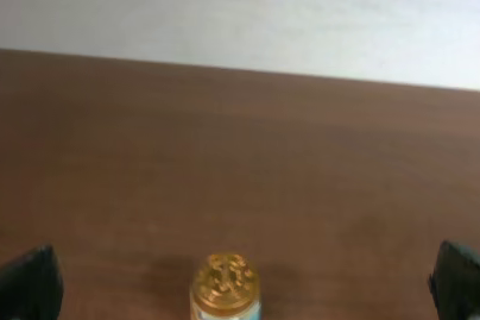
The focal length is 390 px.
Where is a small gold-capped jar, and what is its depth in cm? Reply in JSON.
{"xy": [227, 280], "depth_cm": 22.6}
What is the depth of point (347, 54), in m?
0.60
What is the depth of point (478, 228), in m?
0.35
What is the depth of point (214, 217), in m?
0.34
